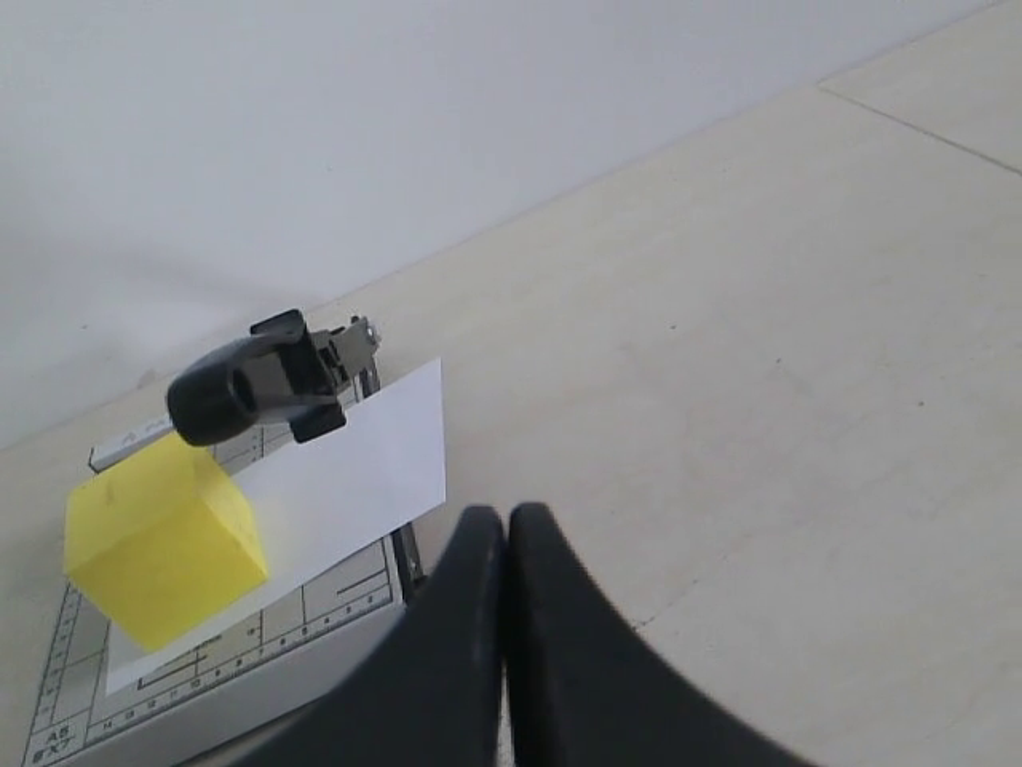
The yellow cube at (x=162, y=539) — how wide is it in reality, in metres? Around 0.080 m across.
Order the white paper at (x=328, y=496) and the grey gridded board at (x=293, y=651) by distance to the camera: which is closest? It looks like the grey gridded board is nearer.
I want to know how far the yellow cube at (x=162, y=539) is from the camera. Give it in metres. I'd estimate 0.330 m.
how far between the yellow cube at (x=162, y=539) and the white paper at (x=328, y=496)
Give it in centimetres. Approximately 8.3 cm.
